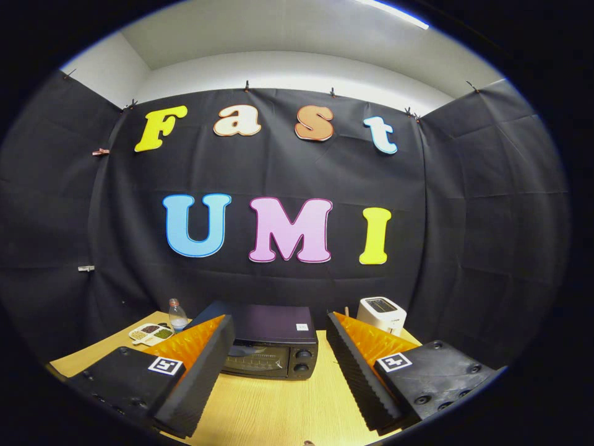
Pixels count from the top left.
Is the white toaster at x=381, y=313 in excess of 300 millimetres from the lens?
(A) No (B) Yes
(B) Yes
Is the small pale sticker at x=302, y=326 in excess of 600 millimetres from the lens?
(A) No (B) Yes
(A) No
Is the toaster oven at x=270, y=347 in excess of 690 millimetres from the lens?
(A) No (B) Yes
(A) No
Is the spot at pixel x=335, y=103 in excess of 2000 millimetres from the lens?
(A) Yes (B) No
(B) No
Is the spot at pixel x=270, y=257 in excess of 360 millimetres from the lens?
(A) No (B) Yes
(B) Yes
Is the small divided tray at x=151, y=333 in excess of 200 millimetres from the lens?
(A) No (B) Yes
(B) Yes
